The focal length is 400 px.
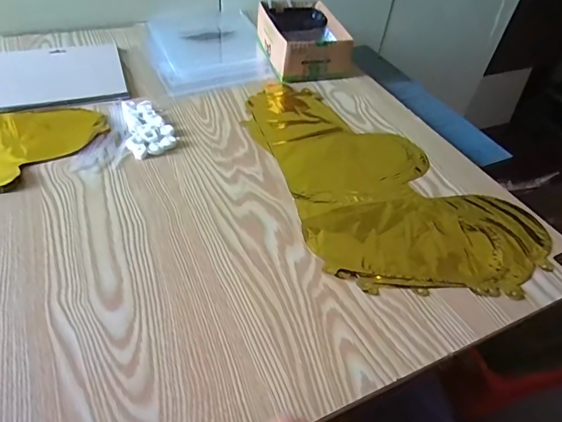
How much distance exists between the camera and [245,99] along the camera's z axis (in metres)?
0.658

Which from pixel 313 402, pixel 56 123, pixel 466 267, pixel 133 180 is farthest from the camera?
pixel 56 123

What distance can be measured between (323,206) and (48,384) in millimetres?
324

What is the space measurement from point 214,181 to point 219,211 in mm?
55

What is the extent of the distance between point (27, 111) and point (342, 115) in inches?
18.83

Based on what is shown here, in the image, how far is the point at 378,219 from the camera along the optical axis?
0.481 meters

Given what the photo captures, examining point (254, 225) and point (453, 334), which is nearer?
point (453, 334)

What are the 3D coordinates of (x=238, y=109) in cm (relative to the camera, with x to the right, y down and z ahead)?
(-6.9, -16.3, 63.8)

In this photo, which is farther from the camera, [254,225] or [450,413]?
[450,413]

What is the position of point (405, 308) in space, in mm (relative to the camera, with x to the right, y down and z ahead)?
(124, 97, 409)

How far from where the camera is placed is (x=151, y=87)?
659 mm

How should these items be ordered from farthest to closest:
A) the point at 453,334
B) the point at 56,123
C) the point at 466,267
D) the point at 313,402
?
1. the point at 56,123
2. the point at 466,267
3. the point at 453,334
4. the point at 313,402

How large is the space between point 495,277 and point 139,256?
1.249 ft

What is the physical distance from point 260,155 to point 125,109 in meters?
0.222

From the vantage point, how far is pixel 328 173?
21.17 inches

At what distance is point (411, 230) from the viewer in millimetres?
478

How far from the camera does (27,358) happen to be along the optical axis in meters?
0.343

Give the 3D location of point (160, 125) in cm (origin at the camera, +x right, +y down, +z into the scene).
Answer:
(-17.5, -12.4, 57.5)

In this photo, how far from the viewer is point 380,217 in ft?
1.580

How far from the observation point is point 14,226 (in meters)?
0.438

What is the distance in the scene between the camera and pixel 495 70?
2.341m

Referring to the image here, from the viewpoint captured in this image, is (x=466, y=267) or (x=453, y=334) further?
(x=466, y=267)

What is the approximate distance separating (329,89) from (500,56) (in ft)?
6.582
